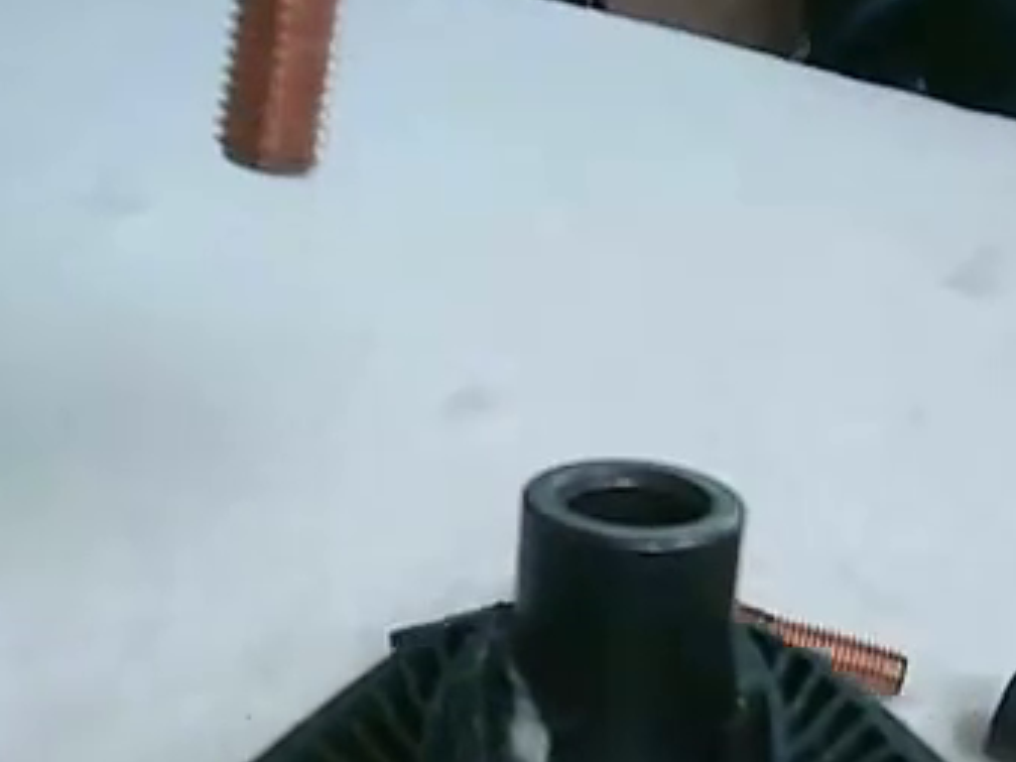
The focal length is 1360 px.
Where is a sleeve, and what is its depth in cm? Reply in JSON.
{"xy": [627, 563], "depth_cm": 11.7}
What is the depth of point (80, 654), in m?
0.267
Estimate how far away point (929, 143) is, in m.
0.445
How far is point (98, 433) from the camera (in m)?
0.315
